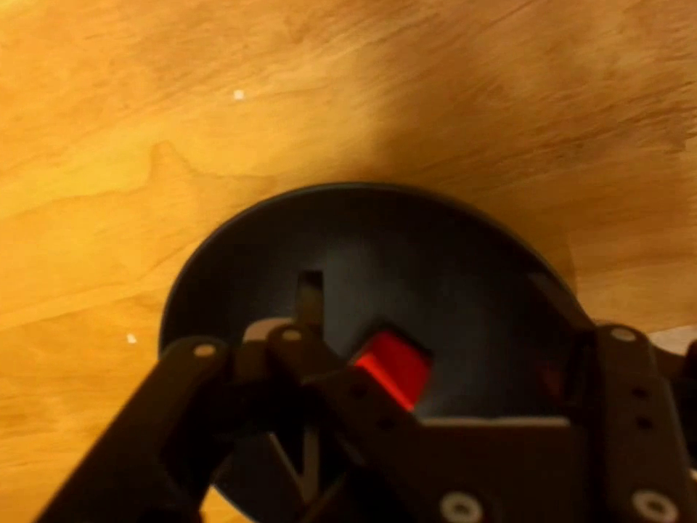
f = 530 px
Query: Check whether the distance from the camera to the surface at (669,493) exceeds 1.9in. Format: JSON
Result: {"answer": true}
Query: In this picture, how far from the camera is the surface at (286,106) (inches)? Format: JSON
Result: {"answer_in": 9.3}
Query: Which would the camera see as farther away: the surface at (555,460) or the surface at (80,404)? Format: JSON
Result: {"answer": "surface at (80,404)"}
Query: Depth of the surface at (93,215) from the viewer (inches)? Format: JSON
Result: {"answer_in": 11.0}
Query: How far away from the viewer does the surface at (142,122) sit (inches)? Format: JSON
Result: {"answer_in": 10.1}
